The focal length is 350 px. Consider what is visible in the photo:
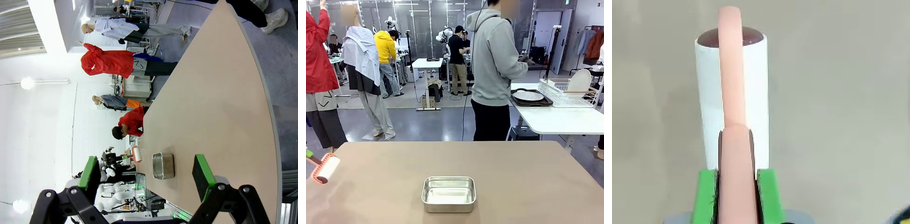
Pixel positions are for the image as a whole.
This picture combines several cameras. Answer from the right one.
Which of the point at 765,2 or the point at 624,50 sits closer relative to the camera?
the point at 624,50

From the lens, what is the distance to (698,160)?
1.029 ft

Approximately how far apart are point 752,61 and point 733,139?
50 mm

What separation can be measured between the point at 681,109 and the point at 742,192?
17.6 centimetres

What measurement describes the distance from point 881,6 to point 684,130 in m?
0.295

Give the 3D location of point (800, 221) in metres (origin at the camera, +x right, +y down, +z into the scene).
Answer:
(0.014, 0.039, 0.122)

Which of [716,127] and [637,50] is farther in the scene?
[637,50]

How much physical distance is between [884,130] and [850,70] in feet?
0.392

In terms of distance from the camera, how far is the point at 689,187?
1.030ft

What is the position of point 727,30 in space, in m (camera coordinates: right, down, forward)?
(-0.015, -0.038, 0.160)

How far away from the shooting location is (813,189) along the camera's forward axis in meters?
0.409

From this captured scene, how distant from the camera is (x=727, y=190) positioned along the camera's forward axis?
133 millimetres

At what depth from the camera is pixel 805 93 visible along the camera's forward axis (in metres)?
0.372

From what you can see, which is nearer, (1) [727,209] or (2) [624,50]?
(1) [727,209]

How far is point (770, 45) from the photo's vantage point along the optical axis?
335mm

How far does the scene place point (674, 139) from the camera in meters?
0.296

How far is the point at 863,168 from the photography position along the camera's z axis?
46.1 cm
